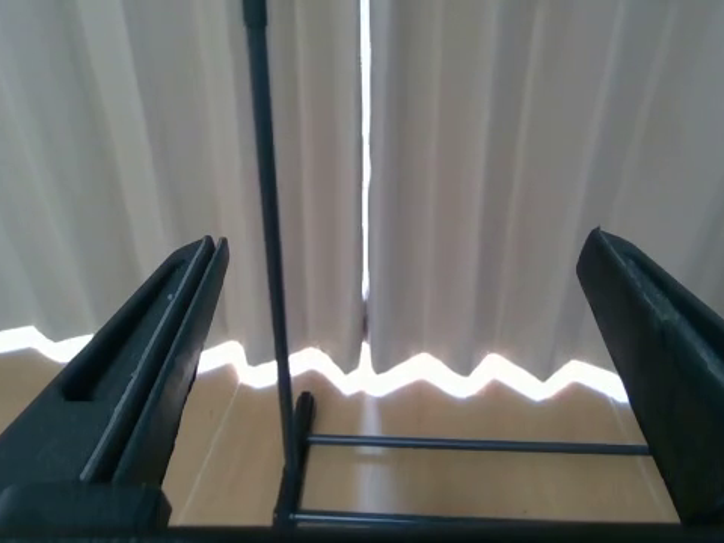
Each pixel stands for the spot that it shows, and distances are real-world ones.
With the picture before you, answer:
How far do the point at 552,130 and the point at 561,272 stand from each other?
0.275 meters

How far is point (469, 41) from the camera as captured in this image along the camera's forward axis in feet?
2.523

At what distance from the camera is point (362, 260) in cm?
98.6

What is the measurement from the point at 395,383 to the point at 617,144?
2.135ft

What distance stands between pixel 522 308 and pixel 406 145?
16.56 inches

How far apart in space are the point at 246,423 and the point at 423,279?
0.465 metres

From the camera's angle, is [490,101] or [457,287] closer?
[490,101]

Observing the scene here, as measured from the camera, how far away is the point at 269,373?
1.117 meters

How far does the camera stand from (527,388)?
1.080 meters

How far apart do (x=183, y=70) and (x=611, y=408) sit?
1.070 meters

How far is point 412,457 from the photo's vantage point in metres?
0.937

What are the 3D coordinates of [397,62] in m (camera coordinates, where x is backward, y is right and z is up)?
(-0.795, 0.058, 0.339)

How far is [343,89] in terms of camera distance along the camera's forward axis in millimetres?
817

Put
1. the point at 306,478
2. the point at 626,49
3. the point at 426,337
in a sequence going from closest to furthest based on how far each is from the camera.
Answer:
the point at 626,49 → the point at 306,478 → the point at 426,337

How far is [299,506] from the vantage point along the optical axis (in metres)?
0.852

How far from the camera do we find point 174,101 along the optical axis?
34.04 inches

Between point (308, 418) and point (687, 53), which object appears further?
point (308, 418)

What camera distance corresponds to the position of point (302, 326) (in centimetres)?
110.7

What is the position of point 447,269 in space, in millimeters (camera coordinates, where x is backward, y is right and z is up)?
(-982, 170, 5)

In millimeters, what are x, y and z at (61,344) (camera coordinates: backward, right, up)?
(-1201, -736, -179)

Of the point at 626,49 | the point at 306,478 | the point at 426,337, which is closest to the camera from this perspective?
the point at 626,49

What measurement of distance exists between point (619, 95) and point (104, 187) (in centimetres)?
95.1

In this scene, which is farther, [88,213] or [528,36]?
[88,213]
